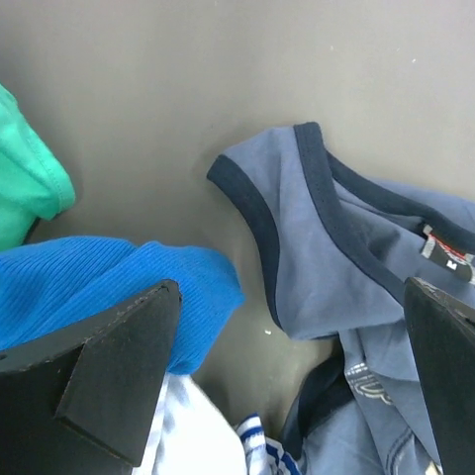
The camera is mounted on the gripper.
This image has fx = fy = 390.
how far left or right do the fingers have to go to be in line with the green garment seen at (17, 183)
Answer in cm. 13.5 cm left, approximately.
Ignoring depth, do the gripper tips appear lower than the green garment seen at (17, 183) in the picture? Yes.
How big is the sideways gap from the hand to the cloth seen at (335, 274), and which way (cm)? Approximately 2.4 cm right.
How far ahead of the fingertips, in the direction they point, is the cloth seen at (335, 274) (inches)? 1.4 in in the pointing direction.
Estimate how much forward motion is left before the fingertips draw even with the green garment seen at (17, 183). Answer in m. Approx. 0.060 m.
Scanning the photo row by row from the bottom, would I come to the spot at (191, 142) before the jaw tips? No.
